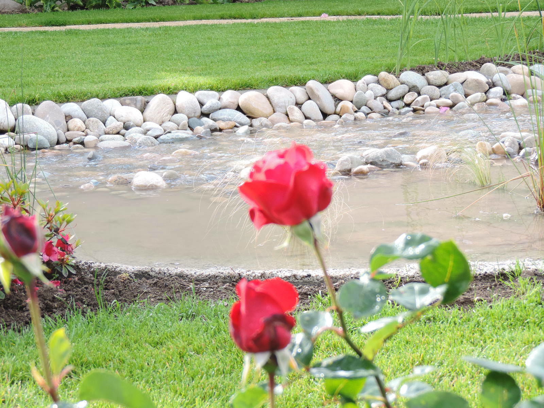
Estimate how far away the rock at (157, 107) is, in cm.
745.0
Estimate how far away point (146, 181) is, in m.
6.165
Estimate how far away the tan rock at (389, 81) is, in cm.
738.4
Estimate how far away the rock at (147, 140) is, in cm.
636.0
